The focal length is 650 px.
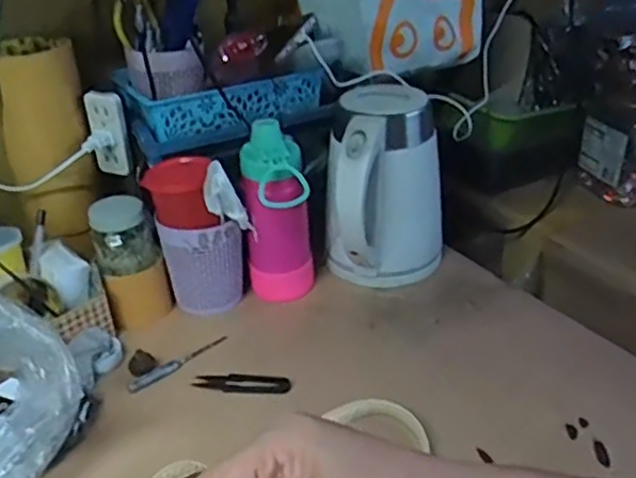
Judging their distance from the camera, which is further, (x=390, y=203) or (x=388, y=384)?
(x=390, y=203)

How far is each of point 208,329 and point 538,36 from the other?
0.710m

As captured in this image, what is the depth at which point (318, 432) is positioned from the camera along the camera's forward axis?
0.277 m

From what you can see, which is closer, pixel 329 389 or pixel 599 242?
pixel 329 389

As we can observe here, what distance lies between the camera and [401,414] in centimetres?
59.5

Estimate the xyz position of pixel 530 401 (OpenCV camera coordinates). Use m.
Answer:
(0.198, 0.152, 0.603)

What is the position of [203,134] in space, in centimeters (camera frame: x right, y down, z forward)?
(-13.7, -12.4, 77.3)

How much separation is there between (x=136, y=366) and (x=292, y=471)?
17.24 inches

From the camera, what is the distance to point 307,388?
65.1cm

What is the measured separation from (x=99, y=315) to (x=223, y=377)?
157mm

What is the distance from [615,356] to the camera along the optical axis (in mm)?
653

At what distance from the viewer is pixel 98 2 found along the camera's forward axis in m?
0.701

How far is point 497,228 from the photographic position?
1.003 m

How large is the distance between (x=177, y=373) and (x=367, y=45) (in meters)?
0.476

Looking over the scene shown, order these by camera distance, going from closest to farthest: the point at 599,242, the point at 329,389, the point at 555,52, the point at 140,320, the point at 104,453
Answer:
the point at 104,453, the point at 329,389, the point at 140,320, the point at 599,242, the point at 555,52

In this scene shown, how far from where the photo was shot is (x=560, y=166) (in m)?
1.047

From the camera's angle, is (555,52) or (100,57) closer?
(100,57)

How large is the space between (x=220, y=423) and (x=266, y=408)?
46 mm

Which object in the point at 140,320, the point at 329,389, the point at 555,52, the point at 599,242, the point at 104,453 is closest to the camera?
the point at 104,453

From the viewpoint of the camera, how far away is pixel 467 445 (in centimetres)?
58.0

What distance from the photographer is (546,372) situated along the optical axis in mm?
627

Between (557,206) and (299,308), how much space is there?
1.605 feet

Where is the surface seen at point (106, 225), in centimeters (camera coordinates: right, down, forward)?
(-23.0, -1.5, 70.4)
